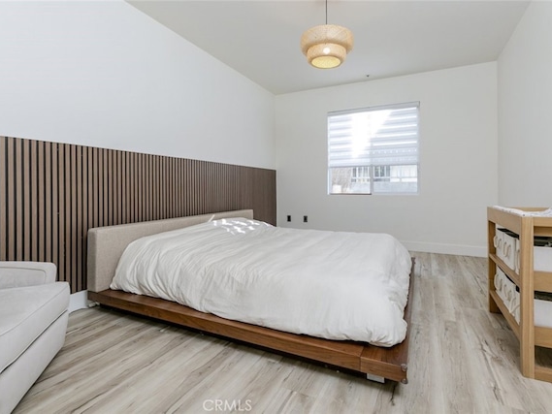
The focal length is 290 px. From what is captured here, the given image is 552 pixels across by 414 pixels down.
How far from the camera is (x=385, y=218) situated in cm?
482

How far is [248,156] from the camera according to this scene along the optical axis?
15.8 ft

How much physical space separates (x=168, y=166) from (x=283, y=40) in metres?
2.05

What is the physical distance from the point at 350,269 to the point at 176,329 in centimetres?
135

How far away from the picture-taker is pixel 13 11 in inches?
78.4

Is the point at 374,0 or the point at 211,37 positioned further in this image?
the point at 211,37

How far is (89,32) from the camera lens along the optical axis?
2450mm

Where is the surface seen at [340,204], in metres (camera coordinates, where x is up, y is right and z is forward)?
(0.05, 1.17, 5.16)

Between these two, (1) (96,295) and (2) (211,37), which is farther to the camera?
(2) (211,37)

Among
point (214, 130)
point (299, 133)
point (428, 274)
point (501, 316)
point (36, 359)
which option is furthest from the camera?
point (299, 133)

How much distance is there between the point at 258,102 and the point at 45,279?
4.22m

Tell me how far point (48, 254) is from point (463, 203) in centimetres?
508

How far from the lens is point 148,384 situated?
1.50 metres

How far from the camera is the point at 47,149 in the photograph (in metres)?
2.18

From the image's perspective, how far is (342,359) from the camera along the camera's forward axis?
145 centimetres

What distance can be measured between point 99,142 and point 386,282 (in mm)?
2598

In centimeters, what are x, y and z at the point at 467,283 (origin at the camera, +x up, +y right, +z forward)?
(-81, 202, 302)

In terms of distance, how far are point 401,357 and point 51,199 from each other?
260 cm

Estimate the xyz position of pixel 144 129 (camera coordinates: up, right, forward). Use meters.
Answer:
(0.80, -1.37, 2.96)

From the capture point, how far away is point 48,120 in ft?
7.24

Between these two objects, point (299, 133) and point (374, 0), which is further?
point (299, 133)

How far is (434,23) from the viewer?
3.13 meters

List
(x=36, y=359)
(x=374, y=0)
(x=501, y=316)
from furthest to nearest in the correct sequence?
(x=374, y=0), (x=501, y=316), (x=36, y=359)
